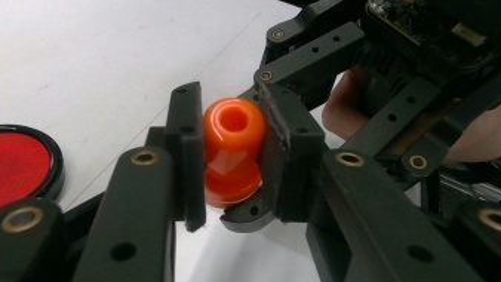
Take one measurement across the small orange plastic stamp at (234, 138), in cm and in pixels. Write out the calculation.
True span ≈ 3.2 cm
Opposite edges: (234, 98), (234, 202)
Span in pixels = 202 - 98 = 104 px
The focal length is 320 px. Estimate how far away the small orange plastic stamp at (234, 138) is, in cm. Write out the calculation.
Depth = focal length · true span / span in pixels = 320 · 3.2 / 104 = 9.8 cm
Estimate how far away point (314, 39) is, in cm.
14.2
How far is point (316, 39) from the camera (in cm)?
13.3
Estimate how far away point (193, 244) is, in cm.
17.9
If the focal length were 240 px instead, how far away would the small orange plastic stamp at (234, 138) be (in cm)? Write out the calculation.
Depth = focal length · true span / span in pixels = 240 · 3.2 / 104 = 7.4 cm
